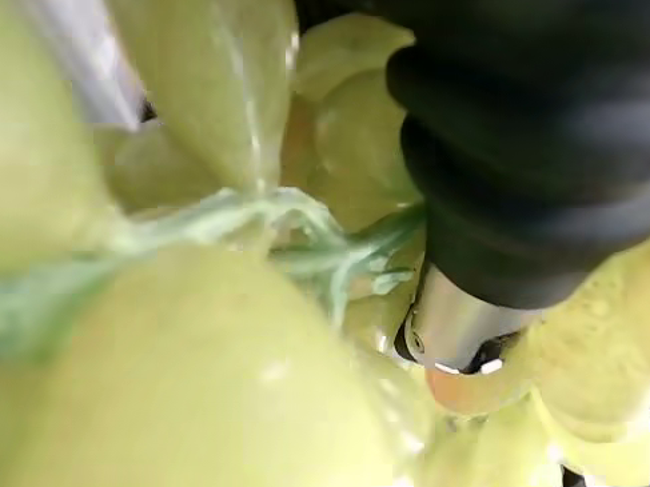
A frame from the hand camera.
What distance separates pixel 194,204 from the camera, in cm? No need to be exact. Roughly 8 centimeters
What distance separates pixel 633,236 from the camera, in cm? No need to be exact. Roughly 6 centimeters
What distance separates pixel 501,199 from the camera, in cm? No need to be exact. Roughly 6 centimeters
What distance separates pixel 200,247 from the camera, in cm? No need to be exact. Roughly 7 centimeters
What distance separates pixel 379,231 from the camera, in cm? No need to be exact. Roughly 9 centimeters
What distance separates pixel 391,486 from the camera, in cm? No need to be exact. Roughly 6 centimeters
